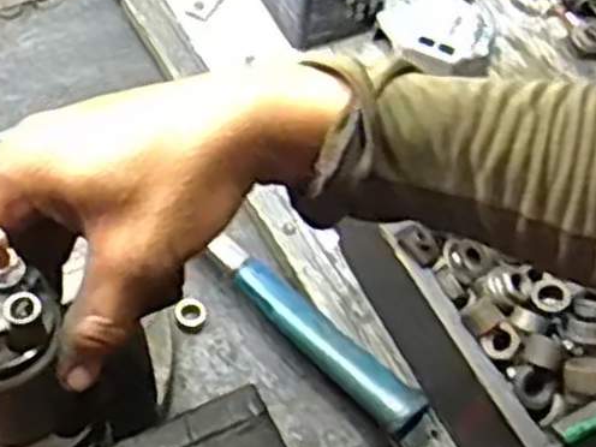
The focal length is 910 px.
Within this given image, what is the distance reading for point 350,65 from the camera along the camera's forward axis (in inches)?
13.20

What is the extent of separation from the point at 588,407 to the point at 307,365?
0.753ft

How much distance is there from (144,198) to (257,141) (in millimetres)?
46

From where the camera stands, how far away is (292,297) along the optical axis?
2.361ft

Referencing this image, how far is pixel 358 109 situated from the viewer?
323 millimetres

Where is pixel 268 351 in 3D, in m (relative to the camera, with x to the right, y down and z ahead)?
(-0.025, 0.103, 0.740)

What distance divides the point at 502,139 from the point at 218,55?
1.878 feet

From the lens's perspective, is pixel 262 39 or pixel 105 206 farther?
pixel 262 39

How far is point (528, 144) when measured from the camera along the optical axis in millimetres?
335

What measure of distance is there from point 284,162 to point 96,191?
0.069 meters

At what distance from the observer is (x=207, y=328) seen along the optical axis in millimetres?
738

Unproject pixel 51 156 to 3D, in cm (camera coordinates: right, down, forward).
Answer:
(-8.8, -2.4, 32.2)

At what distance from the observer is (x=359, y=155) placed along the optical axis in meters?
0.329

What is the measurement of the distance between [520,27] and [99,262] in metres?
0.708

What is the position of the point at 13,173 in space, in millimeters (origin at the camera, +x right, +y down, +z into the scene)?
(-102, -18, 323)

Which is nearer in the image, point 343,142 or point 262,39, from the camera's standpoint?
point 343,142

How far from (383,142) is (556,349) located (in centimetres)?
30.7

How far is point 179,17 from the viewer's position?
0.895 metres

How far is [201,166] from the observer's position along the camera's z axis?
0.325 meters

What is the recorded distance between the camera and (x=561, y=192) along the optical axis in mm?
336
